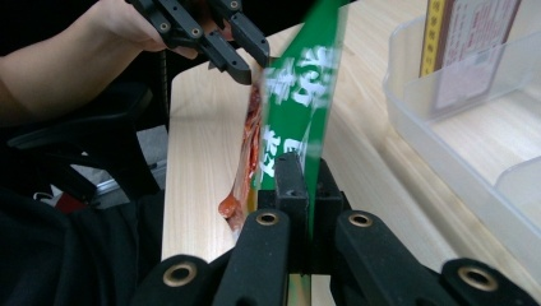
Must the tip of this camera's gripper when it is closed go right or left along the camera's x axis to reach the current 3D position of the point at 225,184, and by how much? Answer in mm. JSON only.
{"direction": "left", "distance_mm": 58}

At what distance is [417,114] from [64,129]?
17.83 inches

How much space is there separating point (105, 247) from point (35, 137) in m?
0.22

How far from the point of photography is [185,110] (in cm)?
43.1

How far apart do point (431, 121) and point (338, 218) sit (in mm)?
249

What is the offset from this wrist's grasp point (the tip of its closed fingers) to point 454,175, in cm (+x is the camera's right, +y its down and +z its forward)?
(12.7, 1.0, 9.1)

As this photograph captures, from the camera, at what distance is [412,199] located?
0.753 ft

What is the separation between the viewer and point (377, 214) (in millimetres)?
230

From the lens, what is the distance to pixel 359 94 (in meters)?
0.34

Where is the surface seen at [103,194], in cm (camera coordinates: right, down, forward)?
(-82.5, 20.6, 136.8)

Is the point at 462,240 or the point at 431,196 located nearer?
the point at 462,240

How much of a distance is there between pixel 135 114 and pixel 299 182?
0.38 meters

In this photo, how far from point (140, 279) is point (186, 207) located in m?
0.09

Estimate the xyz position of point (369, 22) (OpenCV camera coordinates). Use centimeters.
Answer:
(15.9, -21.0, 44.4)

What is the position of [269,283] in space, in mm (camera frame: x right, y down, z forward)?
(0, 24, 50)

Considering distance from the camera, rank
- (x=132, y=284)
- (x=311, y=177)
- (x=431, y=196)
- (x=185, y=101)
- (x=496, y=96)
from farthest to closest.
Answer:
(x=185, y=101) > (x=132, y=284) > (x=496, y=96) > (x=431, y=196) > (x=311, y=177)

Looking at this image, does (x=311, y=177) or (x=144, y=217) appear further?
(x=144, y=217)

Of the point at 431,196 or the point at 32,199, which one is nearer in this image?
the point at 431,196

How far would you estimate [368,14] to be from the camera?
18.18 inches

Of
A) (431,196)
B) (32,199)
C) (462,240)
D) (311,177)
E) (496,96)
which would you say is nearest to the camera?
(311,177)

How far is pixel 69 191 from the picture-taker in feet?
3.93

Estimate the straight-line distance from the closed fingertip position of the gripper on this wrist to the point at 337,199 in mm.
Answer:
37

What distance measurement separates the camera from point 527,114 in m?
0.25

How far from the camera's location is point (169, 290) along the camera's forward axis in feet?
0.17

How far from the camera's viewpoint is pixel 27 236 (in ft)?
0.94

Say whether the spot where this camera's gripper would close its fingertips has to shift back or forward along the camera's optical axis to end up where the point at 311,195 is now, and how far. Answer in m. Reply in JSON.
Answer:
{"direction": "back", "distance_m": 0.034}

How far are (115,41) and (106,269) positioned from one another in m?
0.26
